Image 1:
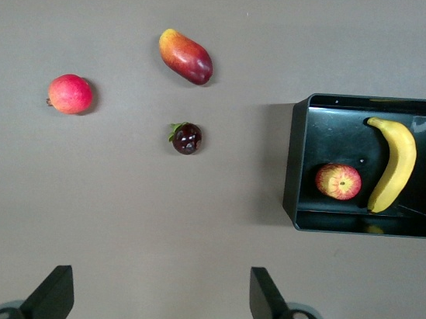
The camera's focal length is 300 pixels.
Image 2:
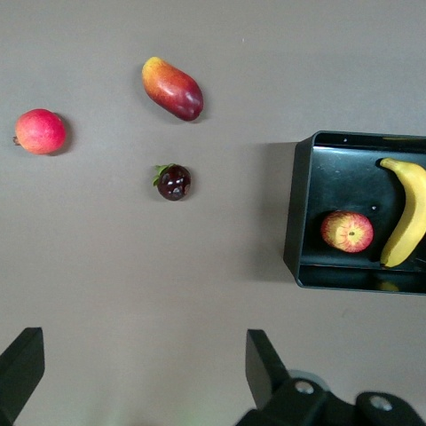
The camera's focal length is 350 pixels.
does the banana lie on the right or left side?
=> Right.
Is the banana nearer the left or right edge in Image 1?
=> Right.
